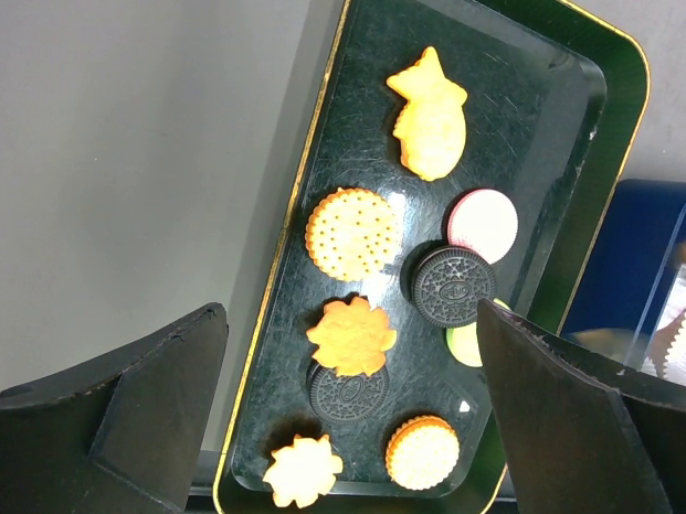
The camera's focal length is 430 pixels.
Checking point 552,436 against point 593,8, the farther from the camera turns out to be point 593,8.
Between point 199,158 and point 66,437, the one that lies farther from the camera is point 199,158.
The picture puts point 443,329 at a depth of 0.26 m.
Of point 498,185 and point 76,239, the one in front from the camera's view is point 76,239.
